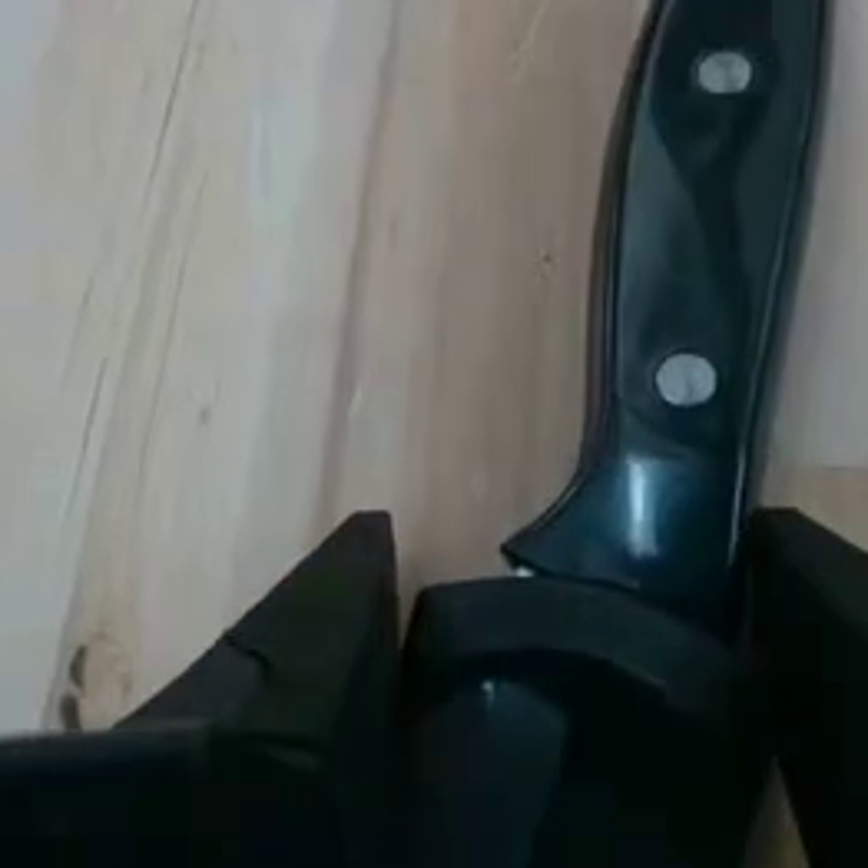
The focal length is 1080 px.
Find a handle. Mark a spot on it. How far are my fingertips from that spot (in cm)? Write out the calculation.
Where the fingertips would meet: pixel (613, 569), depth: about 11.0 cm
Handle: pixel (700, 217), depth: about 10.0 cm
Ahead = object depth - fingertip depth = 10.0 - 11.0 = -1.0 cm
Right of the fingertips: about 0.7 cm
Down from the fingertips: about -3.4 cm
Distance = sqrt(ahead^2 + right^2 + down^2) = sqrt((-1.0)^2 + 0.7^2 + (-3.4)^2) = 3.6 cm
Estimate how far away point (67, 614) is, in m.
0.092
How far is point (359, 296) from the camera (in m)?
0.104
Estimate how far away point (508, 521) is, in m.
0.096
